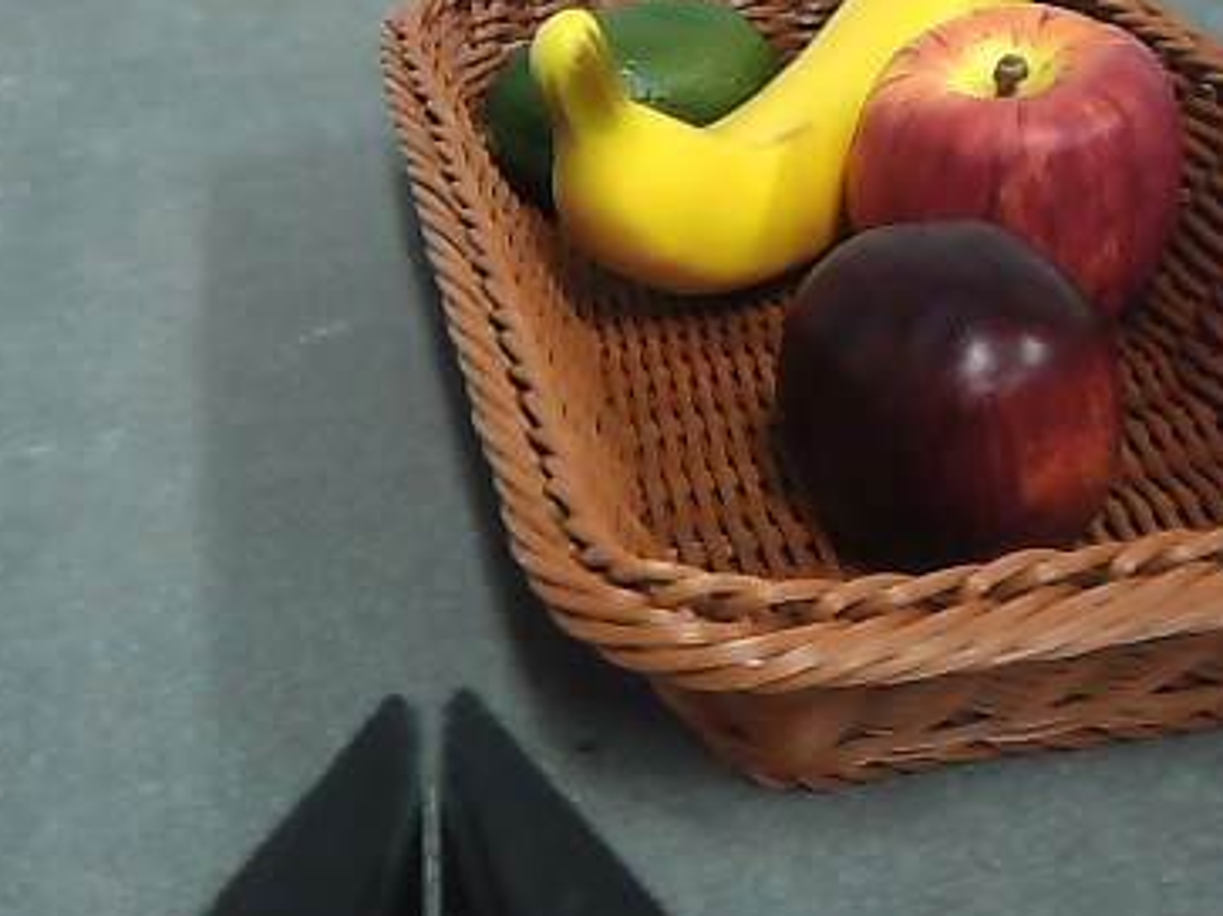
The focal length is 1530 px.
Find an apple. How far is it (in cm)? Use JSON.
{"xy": [1015, 146], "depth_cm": 31.4}
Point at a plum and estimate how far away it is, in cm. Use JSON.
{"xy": [948, 395], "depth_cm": 26.2}
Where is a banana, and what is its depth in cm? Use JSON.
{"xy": [796, 106], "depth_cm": 37.6}
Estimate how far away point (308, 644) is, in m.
0.304
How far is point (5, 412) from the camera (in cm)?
38.3
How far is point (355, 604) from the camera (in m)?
0.313
